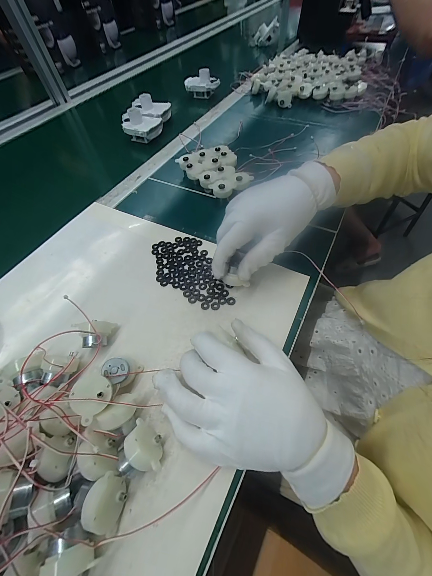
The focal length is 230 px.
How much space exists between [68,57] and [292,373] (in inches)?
48.69

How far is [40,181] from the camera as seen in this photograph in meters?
0.775

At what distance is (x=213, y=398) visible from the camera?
0.634 ft

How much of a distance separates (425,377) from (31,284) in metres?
0.449

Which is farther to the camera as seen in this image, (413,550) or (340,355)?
(340,355)

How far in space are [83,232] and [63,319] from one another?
5.71 inches

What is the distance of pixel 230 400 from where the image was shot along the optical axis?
0.616 ft

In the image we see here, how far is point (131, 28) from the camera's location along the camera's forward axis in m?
1.097

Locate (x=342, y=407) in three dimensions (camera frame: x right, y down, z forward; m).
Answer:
(0.164, 0.155, 0.302)

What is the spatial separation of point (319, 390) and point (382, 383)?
0.374ft

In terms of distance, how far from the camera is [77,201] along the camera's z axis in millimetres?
870

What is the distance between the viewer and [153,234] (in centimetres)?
35.8

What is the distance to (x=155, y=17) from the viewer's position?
105.5 cm

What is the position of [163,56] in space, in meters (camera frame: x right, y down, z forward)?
(-0.199, -0.875, 0.881)

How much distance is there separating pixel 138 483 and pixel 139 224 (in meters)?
0.327

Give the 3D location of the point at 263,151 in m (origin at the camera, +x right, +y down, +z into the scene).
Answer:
(0.094, -0.270, 0.460)

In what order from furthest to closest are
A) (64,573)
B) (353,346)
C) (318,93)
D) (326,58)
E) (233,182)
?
(326,58) → (318,93) → (233,182) → (353,346) → (64,573)

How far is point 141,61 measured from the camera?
85.0 centimetres

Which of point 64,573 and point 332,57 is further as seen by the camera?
point 332,57

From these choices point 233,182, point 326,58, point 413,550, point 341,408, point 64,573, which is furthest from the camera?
point 326,58

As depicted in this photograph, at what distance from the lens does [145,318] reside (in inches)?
11.09

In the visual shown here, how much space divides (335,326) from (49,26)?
3.950ft

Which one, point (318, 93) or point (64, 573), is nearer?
point (64, 573)
